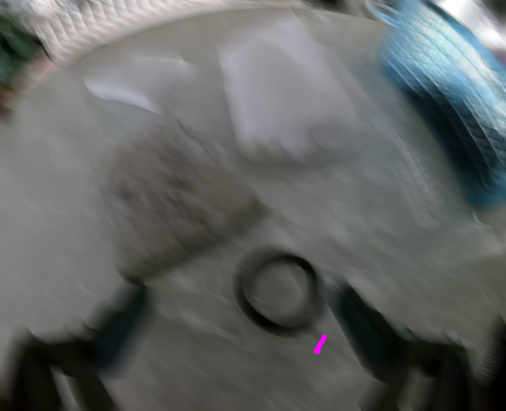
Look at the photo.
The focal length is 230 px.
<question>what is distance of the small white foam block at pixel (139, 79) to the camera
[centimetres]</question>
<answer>15</answer>
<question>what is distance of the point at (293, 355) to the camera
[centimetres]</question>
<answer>11</answer>
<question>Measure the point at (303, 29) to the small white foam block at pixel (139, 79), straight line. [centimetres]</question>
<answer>14</answer>
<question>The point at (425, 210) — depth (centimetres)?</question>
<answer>15</answer>
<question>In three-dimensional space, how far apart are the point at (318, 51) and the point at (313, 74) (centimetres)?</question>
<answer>3</answer>
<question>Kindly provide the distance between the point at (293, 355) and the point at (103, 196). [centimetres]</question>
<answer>16</answer>
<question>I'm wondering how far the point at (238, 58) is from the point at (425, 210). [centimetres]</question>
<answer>20</answer>
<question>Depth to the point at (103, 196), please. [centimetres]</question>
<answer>13</answer>
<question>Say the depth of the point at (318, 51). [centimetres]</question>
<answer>14</answer>
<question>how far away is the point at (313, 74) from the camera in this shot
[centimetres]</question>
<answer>14</answer>
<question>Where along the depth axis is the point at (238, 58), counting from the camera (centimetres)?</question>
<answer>15</answer>
